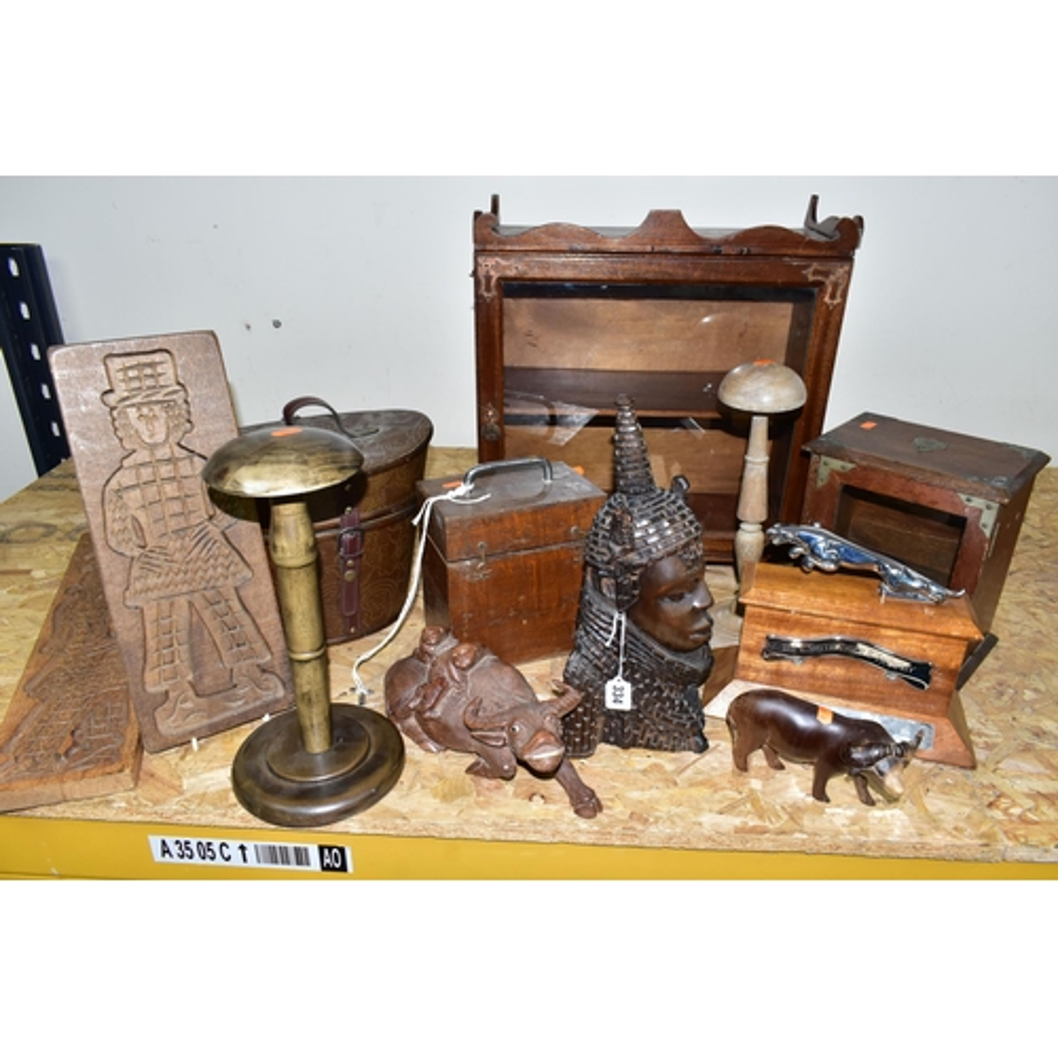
Q: Please, the length of the african carved bust @ (640,612)?
A: ~34.2 cm
Q: need width of the carved wooden mould board @ (172,536)
A: ~15.7 cm
Q: 90 cm of clearance, enough for the wooden box with glass panel @ (657,343)?
A: yes
Q: How wide is the african carved bust @ (640,612), so I know how far to open the claw?
A: ~13.3 cm
Q: I'd like to know the distance between the carved wooden mould board @ (172,536) and the african carved bust @ (640,612).
A: ~46.7 cm
Q: Measure the carved wooden mould board @ (172,536) for me, longest side.
A: ~39.0 cm
